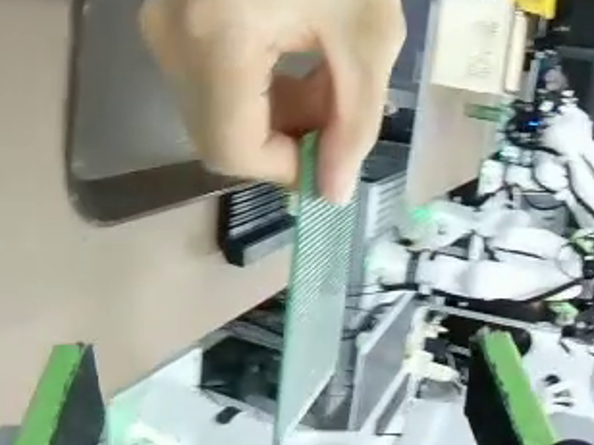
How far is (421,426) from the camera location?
2291mm

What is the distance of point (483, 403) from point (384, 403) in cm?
239.6

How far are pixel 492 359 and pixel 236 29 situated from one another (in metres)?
0.14

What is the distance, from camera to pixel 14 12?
52.3cm

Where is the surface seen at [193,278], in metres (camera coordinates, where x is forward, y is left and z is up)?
(0.897, 0.133, -0.074)

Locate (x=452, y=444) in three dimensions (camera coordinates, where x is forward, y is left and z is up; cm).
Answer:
(226.0, -52.4, -76.3)

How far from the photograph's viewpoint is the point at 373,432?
235.9 centimetres

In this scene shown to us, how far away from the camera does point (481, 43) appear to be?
1.73 m

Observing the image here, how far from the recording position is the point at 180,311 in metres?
0.88

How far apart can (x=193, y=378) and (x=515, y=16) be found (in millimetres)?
1249

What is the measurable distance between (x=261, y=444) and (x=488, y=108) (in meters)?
1.78

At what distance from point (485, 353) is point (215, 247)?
80.2 cm

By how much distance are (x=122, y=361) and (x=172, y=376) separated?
14.46 inches

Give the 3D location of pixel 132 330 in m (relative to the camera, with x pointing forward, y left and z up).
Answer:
(0.795, 0.191, -0.129)

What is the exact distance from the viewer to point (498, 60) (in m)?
1.74

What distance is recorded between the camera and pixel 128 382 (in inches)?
31.73

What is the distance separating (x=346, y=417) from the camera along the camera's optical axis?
6.560 ft

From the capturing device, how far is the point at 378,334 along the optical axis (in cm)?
211.2
